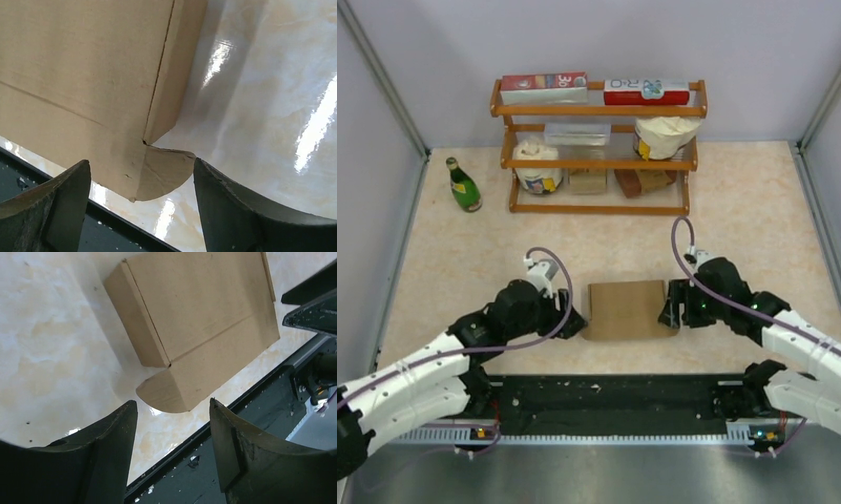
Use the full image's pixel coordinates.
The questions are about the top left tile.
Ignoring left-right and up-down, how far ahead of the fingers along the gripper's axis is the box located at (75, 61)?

0.056 meters

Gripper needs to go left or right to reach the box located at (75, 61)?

left

